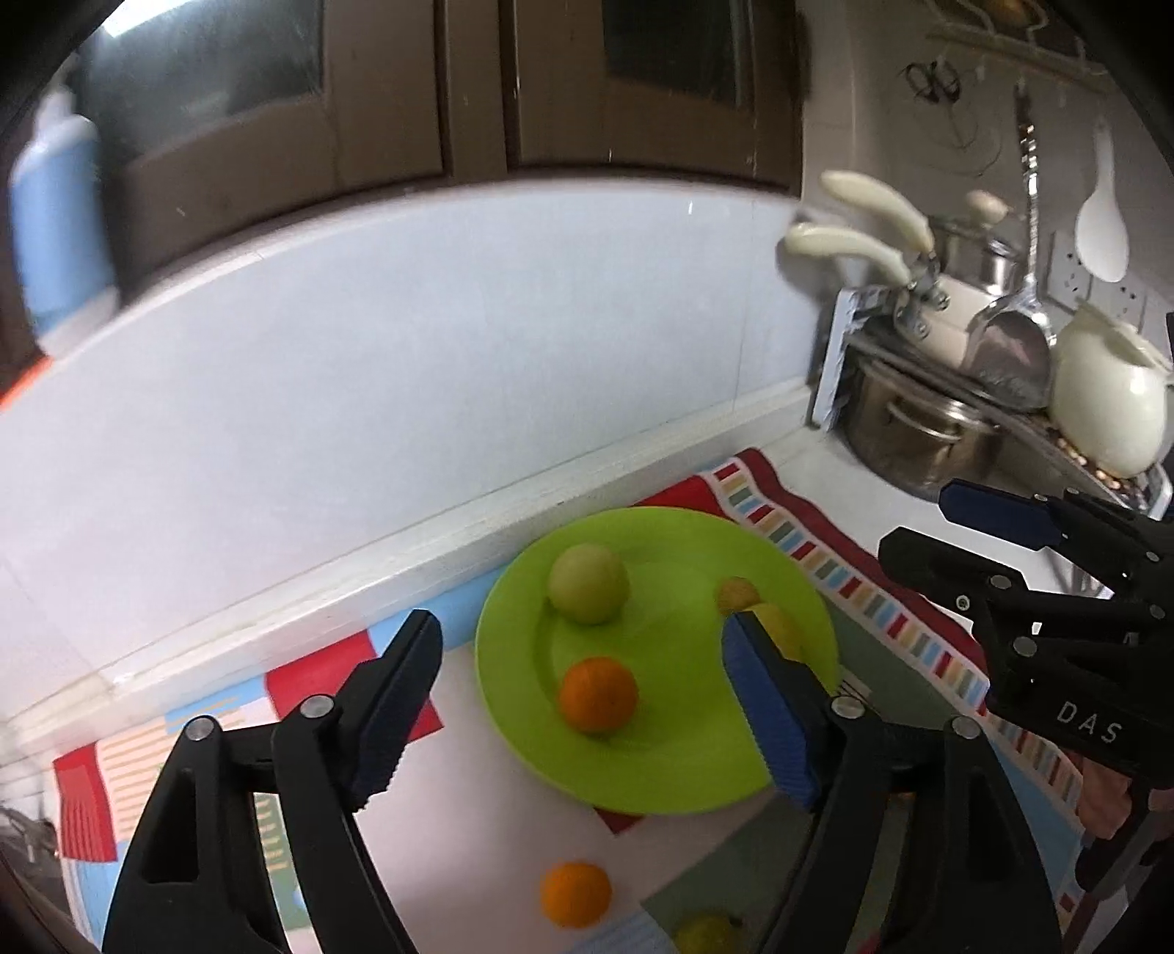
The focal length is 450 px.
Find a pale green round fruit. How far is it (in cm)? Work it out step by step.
Location: (588, 584)
Opposite edges: (588, 542), (588, 626)
Apparent span = 626 - 542 = 84 px
Actual span ≈ 5.1 cm
Depth = focal length × actual span / apparent span = 450 × 5.1 / 84 = 27.3 cm
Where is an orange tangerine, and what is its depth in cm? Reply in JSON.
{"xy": [596, 694], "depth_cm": 20.7}
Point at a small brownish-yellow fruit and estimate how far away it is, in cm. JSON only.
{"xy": [738, 593], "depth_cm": 27.0}
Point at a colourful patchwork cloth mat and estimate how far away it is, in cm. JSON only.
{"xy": [866, 580], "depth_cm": 29.6}
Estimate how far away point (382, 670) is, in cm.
8.4
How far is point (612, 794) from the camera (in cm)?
18.3
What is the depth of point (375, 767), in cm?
6.6
